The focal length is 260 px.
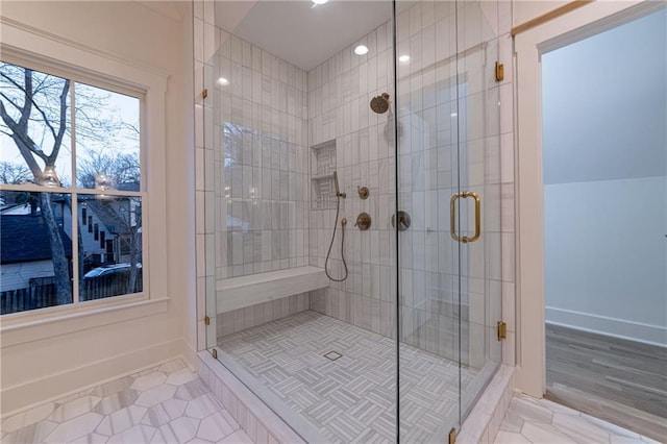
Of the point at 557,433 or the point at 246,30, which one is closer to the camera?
the point at 557,433

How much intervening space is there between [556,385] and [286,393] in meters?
1.64

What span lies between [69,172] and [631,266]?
4.28 m

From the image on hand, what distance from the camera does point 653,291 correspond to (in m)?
2.11

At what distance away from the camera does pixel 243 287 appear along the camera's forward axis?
6.70 feet

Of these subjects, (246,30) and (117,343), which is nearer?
(117,343)

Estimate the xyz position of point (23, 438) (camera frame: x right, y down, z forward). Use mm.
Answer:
(-1448, 1010, 1209)

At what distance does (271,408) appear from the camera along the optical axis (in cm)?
122

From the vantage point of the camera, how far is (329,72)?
2514 millimetres

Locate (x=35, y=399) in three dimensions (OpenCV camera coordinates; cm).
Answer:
(-165, 98, 143)

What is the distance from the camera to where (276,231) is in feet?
8.29

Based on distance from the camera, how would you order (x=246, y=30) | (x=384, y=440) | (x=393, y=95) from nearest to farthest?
(x=384, y=440) → (x=393, y=95) → (x=246, y=30)

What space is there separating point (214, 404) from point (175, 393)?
0.29 metres

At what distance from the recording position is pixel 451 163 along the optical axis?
53.6 inches

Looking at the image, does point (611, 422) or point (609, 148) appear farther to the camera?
point (609, 148)

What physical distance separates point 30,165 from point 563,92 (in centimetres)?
413

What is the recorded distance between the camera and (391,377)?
1456 millimetres

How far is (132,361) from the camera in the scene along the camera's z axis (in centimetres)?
174

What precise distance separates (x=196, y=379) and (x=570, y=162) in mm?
3612

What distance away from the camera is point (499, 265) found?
160 centimetres

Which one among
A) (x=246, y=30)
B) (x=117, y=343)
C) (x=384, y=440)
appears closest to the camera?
(x=384, y=440)

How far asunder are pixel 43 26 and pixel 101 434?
2211 mm

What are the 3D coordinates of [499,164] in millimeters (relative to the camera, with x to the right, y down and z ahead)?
(1011, -352, 1574)
